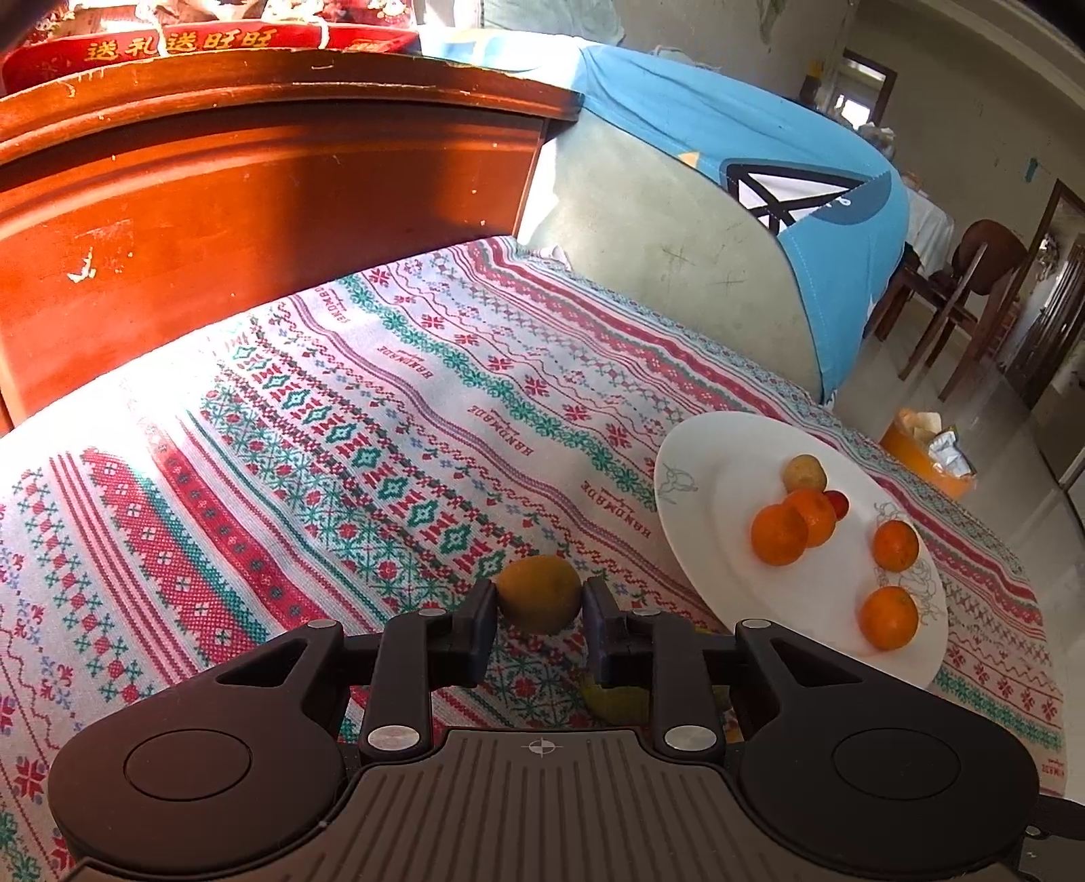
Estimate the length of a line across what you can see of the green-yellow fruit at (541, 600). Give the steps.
True span ≈ 2.2 cm
Opposite edges: (532, 556), (548, 634)
Apparent span = √((548 − 532)² + (634 − 556)²) = 80 px
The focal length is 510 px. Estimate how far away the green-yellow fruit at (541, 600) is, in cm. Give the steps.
Depth = focal length × true span ÷ apparent span = 510 × 2.2 ÷ 80 = 14.0 cm
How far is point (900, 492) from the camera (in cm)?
31.5
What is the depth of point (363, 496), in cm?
19.6
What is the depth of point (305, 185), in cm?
23.1
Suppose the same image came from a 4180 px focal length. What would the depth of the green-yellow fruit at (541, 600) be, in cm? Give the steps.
Depth = focal length × true span ÷ apparent span = 4180 × 2.2 ÷ 80 = 115.0 cm
